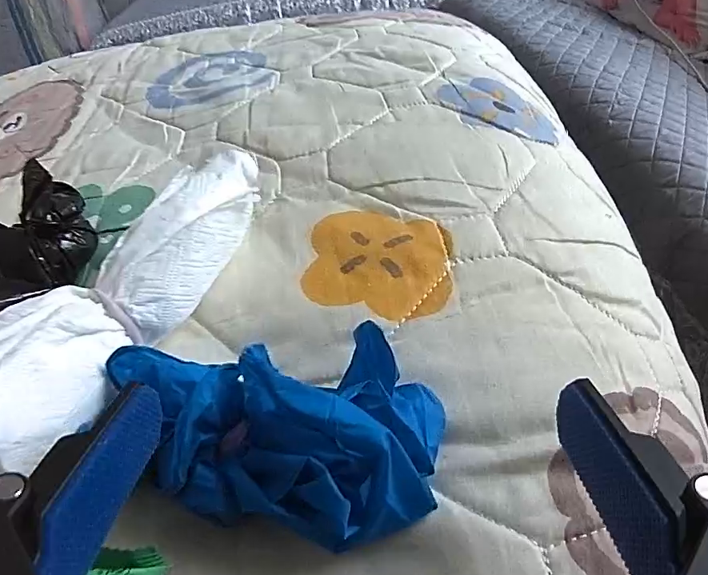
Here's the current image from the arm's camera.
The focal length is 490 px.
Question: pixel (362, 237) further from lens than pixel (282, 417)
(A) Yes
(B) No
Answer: (A) Yes

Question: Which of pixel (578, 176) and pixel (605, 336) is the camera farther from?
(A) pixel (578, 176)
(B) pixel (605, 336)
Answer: (A) pixel (578, 176)

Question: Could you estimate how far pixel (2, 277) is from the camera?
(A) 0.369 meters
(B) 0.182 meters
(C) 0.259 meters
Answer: (B) 0.182 meters

